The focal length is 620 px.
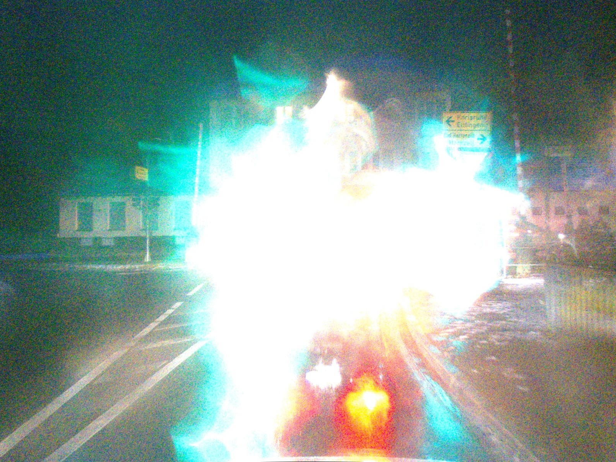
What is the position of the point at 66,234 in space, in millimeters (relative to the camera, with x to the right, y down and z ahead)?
(-16488, 239, 42450)

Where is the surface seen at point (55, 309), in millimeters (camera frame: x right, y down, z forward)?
(-4941, 1463, 12195)

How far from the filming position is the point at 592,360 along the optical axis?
6.56 metres

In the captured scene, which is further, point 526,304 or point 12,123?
point 12,123

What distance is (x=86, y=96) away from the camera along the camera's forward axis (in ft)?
189

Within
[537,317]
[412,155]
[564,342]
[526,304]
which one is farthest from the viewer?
[412,155]

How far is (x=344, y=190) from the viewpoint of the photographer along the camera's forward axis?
4122cm

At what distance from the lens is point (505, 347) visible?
7363 mm

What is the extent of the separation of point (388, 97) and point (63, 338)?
34.6 m

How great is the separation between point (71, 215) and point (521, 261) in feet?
107

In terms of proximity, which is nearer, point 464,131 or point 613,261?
point 613,261

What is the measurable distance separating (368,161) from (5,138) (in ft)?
120

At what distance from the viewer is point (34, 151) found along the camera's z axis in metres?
58.0

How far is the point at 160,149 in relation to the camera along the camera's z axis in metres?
64.6

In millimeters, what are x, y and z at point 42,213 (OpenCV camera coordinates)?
(-22873, -1445, 53515)

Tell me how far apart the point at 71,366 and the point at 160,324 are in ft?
9.67

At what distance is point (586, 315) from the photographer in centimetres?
776

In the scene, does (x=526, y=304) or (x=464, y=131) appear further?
(x=464, y=131)

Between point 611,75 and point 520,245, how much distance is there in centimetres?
1100

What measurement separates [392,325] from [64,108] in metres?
56.5

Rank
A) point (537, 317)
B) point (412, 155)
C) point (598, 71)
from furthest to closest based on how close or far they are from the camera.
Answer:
point (412, 155) → point (537, 317) → point (598, 71)

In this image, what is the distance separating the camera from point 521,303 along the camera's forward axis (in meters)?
11.5

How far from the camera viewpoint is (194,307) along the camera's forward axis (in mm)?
11892
